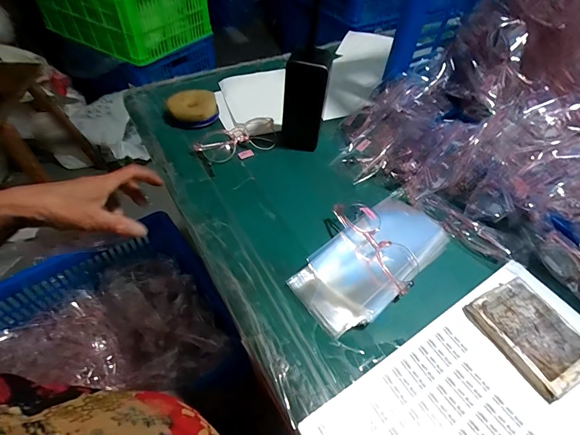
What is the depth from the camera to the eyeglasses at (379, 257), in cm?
39.9
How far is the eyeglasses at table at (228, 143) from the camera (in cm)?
50.1
